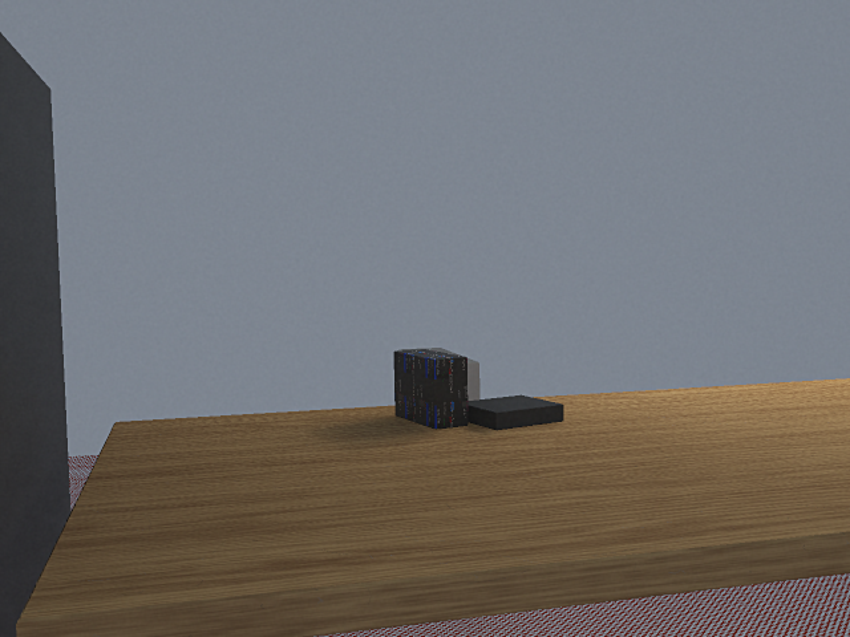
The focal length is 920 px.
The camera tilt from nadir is 86°.
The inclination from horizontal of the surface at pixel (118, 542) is 0°.
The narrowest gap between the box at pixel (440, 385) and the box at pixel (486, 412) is 0.01 m.
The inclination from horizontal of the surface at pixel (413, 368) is 90°.
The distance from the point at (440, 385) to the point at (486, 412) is 0.06 m.
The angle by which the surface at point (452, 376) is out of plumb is 0°.
